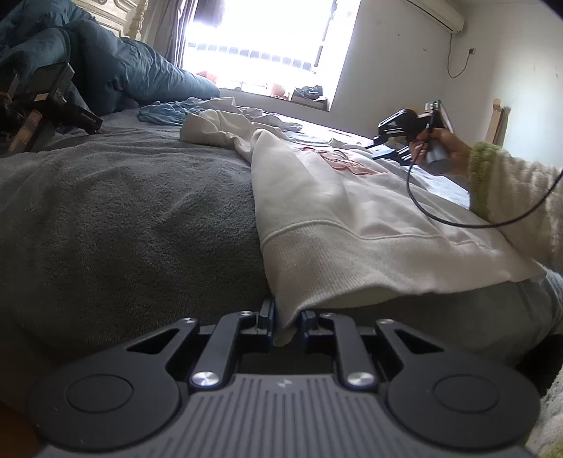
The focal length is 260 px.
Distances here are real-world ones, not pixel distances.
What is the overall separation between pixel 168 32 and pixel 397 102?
2.24 meters

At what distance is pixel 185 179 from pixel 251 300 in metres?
0.15

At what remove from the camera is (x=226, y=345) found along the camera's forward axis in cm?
7.6

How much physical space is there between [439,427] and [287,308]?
0.321ft

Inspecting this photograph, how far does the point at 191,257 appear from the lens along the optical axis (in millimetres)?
163

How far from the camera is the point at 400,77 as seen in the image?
2.05 metres

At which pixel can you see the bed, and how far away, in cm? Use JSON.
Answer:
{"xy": [116, 218], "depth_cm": 16.4}

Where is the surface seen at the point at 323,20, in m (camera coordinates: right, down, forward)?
(0.464, -2.564, 2.220)

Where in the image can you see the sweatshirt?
[338,211]

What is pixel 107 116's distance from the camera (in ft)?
1.75

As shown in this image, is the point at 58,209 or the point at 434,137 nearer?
the point at 58,209

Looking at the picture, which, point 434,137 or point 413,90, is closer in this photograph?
point 434,137

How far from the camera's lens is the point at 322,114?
2.24 metres

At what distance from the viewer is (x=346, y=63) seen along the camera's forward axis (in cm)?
197.1

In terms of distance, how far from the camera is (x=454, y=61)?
1.90 metres

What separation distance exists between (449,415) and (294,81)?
3.17 metres

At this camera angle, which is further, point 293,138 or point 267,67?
point 267,67

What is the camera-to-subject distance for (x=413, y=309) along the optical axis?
170 mm

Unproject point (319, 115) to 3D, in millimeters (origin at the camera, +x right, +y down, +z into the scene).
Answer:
(332, -1191, 2248)
